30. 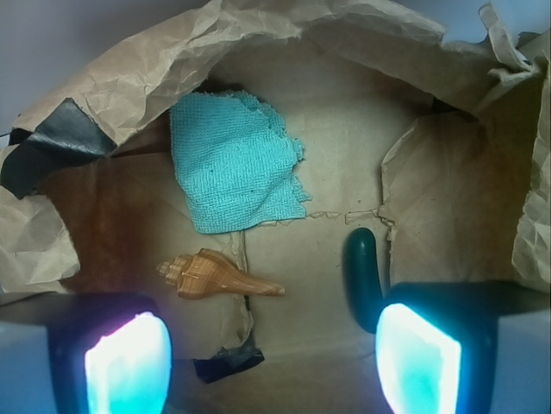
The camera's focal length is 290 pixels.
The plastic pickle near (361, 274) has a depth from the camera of 19 centimetres.
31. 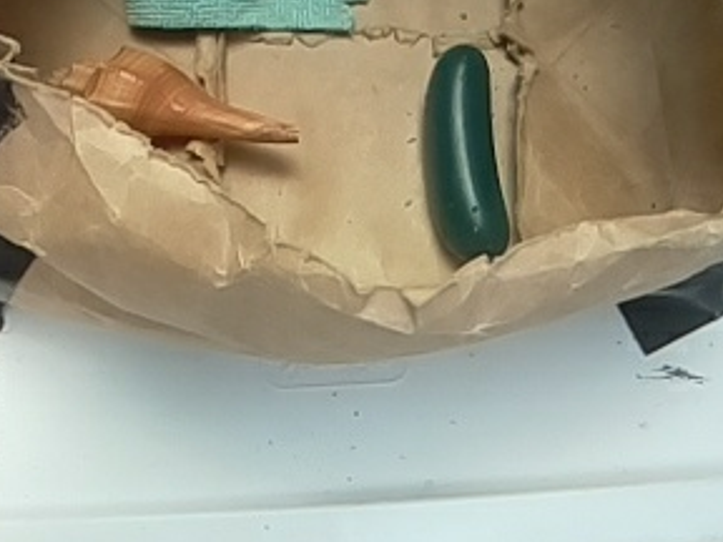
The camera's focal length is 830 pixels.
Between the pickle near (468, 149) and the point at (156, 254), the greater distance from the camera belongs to the pickle near (468, 149).
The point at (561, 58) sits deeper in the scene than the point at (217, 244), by 15 centimetres.
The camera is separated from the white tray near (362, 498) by 27 centimetres.
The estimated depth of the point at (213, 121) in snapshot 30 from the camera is 16 centimetres.
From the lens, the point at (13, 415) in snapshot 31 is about 27 centimetres away.
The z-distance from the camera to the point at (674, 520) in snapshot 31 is 28 centimetres.
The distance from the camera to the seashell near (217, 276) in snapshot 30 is 18 centimetres.
